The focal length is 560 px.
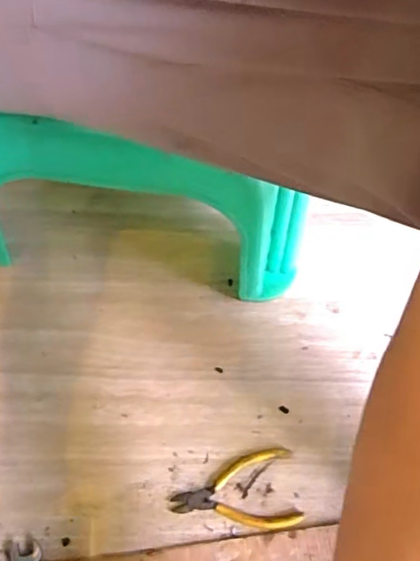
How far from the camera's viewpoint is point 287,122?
24.2cm

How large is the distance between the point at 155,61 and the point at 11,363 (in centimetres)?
39.1

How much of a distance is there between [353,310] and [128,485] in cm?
29.2

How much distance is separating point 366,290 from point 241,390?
0.175 metres

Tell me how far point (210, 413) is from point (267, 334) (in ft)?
0.341

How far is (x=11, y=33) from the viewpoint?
0.810ft

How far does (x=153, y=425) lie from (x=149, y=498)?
6.7 cm

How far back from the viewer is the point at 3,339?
56.1 centimetres

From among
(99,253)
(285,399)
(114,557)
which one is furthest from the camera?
(99,253)

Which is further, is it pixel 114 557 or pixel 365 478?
pixel 114 557

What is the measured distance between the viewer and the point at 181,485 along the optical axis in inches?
19.79

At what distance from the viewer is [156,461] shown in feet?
1.675

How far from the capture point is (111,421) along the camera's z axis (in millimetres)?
524

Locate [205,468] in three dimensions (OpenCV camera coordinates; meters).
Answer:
(-0.004, 0.176, 0.511)

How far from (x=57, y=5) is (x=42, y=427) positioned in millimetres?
395

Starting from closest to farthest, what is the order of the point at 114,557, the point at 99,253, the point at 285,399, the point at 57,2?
the point at 57,2
the point at 114,557
the point at 285,399
the point at 99,253

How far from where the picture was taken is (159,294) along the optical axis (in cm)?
58.6

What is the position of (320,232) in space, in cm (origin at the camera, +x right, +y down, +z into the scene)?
(12.5, -5.4, 63.7)

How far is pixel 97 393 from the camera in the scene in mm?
536

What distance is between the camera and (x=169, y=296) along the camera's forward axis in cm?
58.4

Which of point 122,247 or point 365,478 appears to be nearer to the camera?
point 365,478

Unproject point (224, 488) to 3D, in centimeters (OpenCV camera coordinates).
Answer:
(1.3, 19.3, 50.4)

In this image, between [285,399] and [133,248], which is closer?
[285,399]
